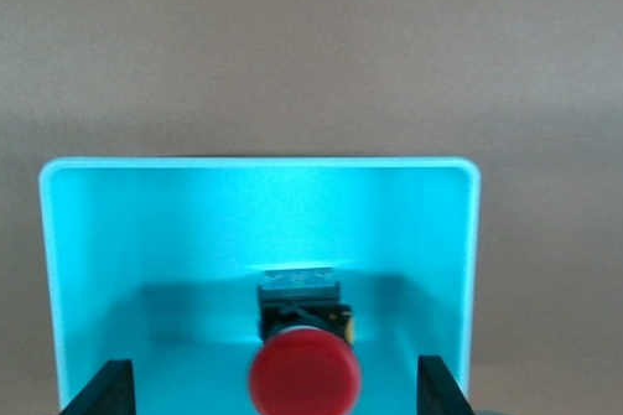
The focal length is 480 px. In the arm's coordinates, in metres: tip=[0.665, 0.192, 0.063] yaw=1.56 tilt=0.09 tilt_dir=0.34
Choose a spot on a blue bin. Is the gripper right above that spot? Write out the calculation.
Blue bin: pixel (71, 294)
Where the gripper would land: (278, 369)
Error right in the picture ≈ -0.073 m
Error up in the picture ≈ 0.025 m
Picture right, in the arm's axes = (cos(yaw), sin(yaw)) = (cos(1.56), sin(1.56)) = (0.011, 1.000)
Picture up, in the arm's axes = (-sin(yaw), cos(yaw)) = (-1.000, 0.011)
Move = error right × picture right + error up × picture up = -0.073 × (0.011, 1.000) + 0.025 × (-1.000, 0.011) = (-0.026, -0.073) m
Goal = tip + move = (0.665, 0.192) + (-0.026, -0.073) = (0.639, 0.119) m
Distance to move = √((-0.026)² + (-0.073)²) = 0.077 m
Lined up (within 0.02 m)? 0.077 ≥ 0.02, so no
